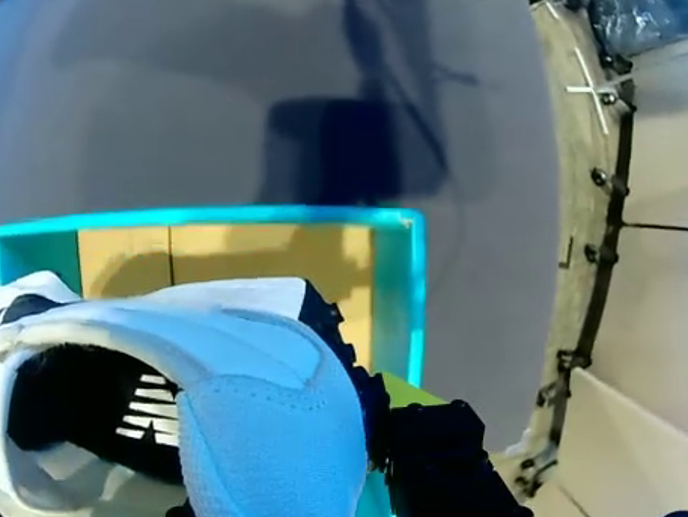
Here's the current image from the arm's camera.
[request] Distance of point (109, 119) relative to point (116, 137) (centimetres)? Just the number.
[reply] 3.1
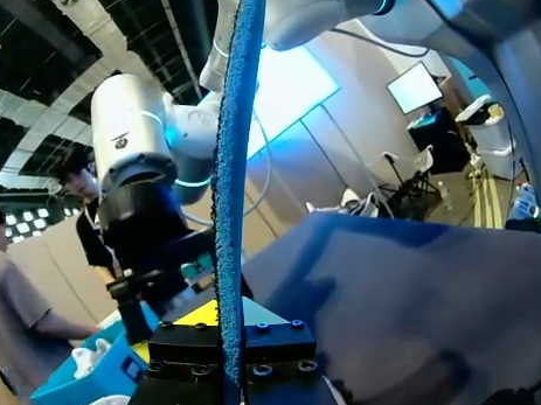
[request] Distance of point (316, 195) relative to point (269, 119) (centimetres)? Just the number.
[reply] 79.3
